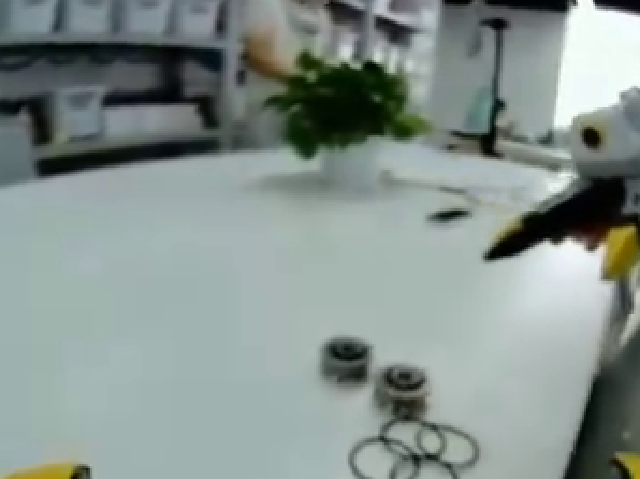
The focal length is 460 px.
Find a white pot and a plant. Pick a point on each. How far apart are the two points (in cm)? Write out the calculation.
White pot: pixel (348, 168), depth: about 100.1 cm
Plant: pixel (336, 104), depth: about 92.4 cm
Difference in the image plane: about 12.8 cm
Depth difference = 100.1 - 92.4 = 7.7 cm
Distance = sqrt(difference in the image plane^2 + depth difference^2) = sqrt(12.8^2 + 7.7^2) = 14.9 cm
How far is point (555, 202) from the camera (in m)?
0.390
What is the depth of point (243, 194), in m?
0.895
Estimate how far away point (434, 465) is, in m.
0.266
